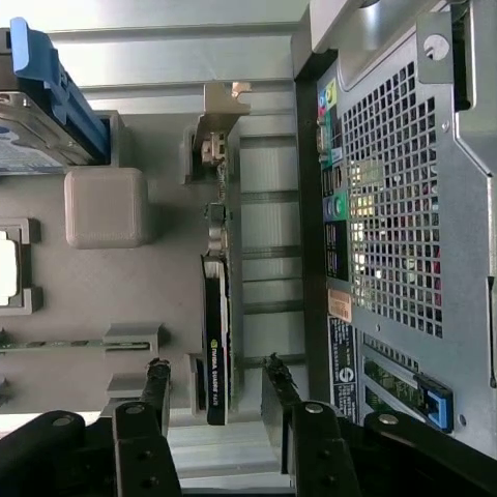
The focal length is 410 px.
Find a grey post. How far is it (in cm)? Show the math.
Position in the image: (105, 206)
Edges: (64, 209), (149, 206)
Size in the image = √((149 − 64)² + (209 − 206)²) = 85 px
True size ≈ 3.0 cm
Depth = focal length × true size ÷ size in the image = 410 × 3.0 ÷ 85 = 14.5 cm
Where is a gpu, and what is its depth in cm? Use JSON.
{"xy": [216, 312], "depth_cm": 21.3}
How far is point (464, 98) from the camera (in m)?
0.141
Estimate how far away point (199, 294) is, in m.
0.289
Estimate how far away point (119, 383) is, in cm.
27.8
